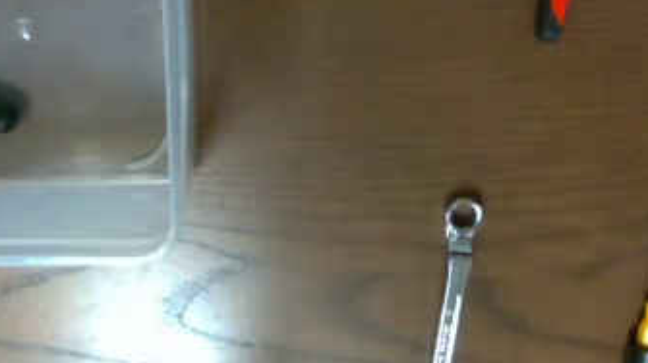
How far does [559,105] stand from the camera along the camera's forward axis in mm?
329

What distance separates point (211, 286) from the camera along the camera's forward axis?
0.34m

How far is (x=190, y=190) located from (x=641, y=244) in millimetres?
238

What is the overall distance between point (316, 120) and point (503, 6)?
104 mm

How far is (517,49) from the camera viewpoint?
1.060 ft

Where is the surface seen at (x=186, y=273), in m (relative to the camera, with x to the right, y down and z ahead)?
(-0.077, 0.051, 0.342)

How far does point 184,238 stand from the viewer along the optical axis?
1.110 ft

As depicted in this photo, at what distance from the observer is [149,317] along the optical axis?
13.68 inches

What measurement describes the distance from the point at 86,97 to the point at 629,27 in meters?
0.27

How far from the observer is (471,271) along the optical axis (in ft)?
1.13

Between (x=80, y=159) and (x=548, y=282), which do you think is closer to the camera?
(x=80, y=159)

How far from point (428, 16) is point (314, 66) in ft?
0.20

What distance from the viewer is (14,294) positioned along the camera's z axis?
1.125 ft

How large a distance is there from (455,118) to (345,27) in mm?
72

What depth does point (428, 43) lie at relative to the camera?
321 millimetres

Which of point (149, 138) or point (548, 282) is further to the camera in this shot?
point (548, 282)

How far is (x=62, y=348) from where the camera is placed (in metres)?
0.35

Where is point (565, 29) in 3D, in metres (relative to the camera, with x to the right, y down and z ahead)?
(0.114, -0.072, 0.322)

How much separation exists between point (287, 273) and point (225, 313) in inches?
1.70

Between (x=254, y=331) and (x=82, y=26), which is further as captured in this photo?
(x=254, y=331)

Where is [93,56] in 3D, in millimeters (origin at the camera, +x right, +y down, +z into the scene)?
(-119, -64, 317)
